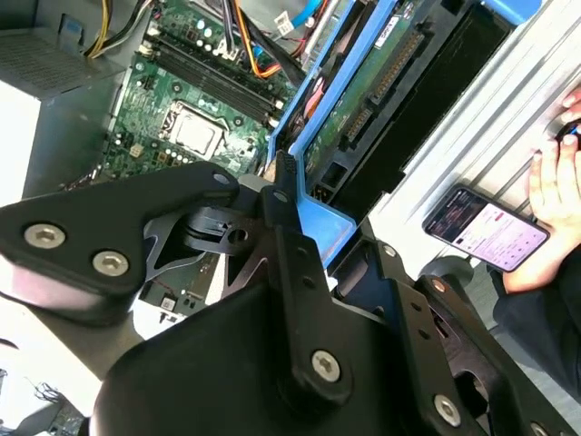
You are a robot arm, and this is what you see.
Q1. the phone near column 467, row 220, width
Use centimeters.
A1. approximately 8.0 cm

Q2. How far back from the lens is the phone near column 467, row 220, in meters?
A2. approximately 0.469 m

